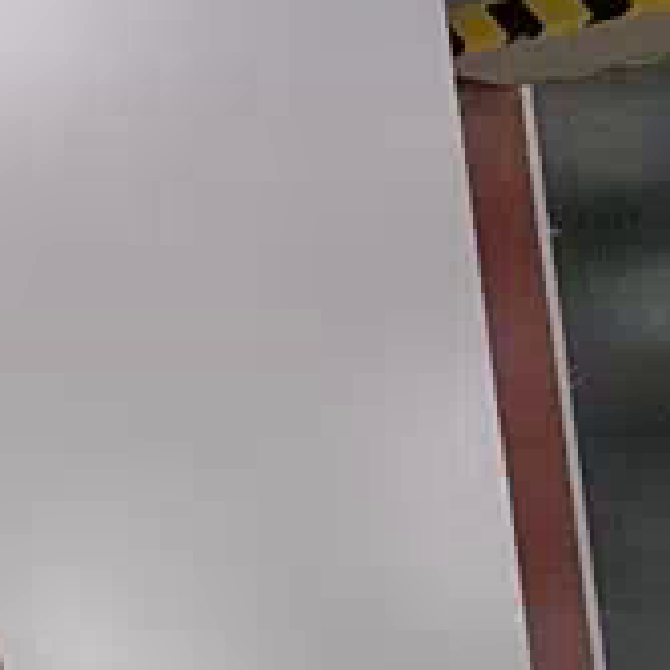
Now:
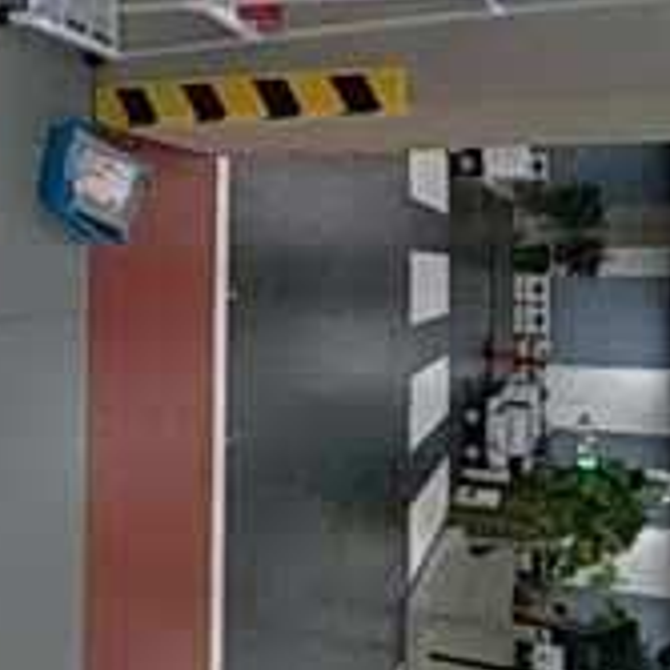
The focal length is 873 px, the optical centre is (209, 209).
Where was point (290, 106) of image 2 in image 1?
[617, 3]
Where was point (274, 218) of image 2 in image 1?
[585, 148]
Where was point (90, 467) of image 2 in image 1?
hidden
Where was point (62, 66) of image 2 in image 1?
hidden
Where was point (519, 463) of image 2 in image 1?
out of view
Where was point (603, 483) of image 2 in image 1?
out of view
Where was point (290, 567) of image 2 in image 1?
[655, 525]
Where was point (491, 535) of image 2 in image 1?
out of view
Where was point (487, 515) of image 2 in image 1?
out of view
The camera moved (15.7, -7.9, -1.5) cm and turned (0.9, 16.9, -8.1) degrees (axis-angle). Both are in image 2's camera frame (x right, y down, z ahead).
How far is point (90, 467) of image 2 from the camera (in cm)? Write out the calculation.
In image 1: hidden, so can't triangulate
Estimated depth ≈ 225.3 cm
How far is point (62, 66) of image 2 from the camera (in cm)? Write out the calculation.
In image 1: hidden, so can't triangulate
Estimated depth ≈ 211.9 cm
